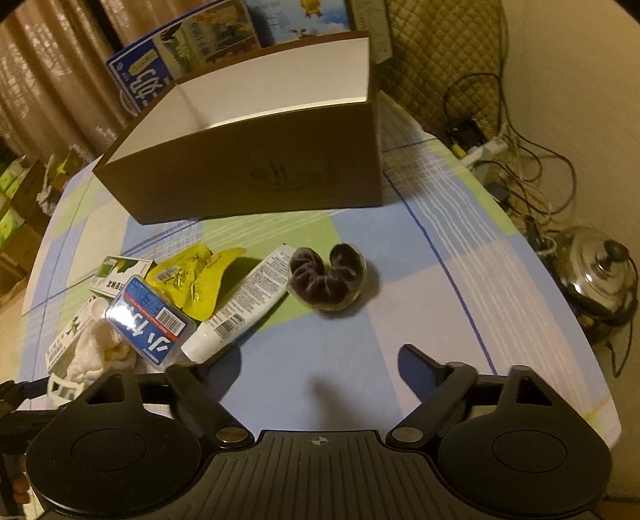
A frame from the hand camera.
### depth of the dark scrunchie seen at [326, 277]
21.8 cm.

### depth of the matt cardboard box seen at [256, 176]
27.5 cm.

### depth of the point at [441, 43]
52.4 cm.

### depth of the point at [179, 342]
23.3 cm.

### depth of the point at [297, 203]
30.4 cm.

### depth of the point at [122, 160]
26.3 cm.

